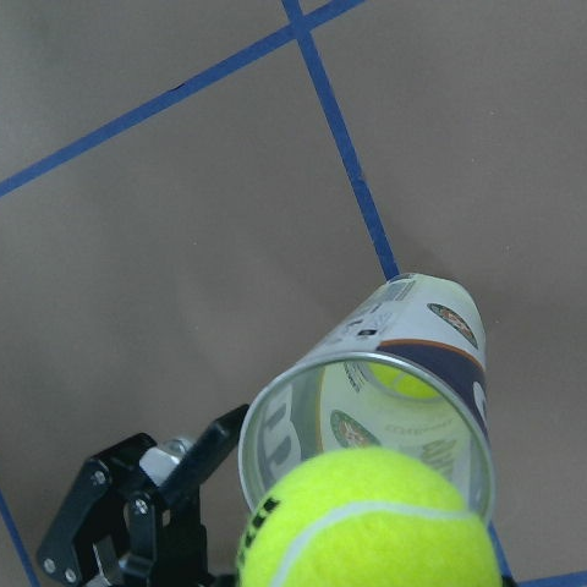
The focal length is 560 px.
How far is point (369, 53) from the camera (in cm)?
35.3
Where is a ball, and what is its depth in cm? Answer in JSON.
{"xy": [360, 516], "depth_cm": 12.7}
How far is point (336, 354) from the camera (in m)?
0.193
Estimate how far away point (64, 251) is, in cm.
44.1
